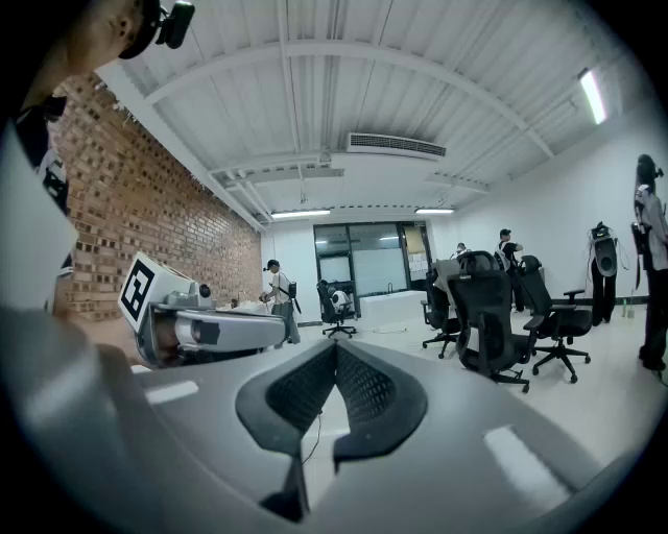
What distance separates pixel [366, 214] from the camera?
Approx. 407 cm.
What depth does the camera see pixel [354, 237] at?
Approx. 437 cm.
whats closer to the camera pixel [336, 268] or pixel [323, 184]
Pixel [323, 184].
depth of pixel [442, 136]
Approx. 164 cm.
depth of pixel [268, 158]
Approx. 167 cm.
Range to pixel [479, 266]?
Approx. 78 cm.
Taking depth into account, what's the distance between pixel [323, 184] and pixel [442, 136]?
Approx. 214 cm.
